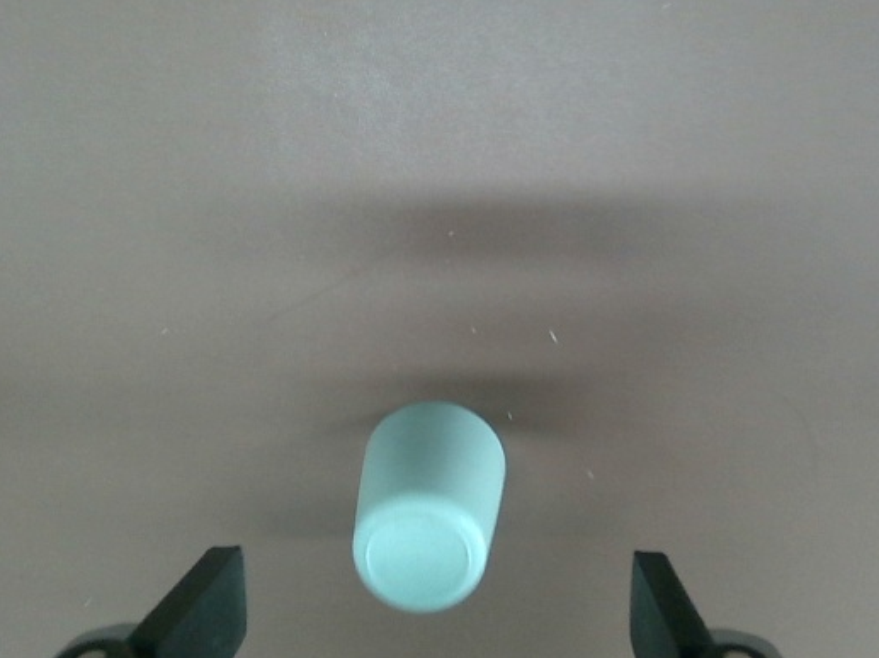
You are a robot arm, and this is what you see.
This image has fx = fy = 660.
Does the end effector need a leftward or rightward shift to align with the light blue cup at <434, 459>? Left for the light blue cup at <434, 459>.
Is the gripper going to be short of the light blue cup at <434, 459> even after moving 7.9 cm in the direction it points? Yes.
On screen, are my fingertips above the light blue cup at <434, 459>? No.
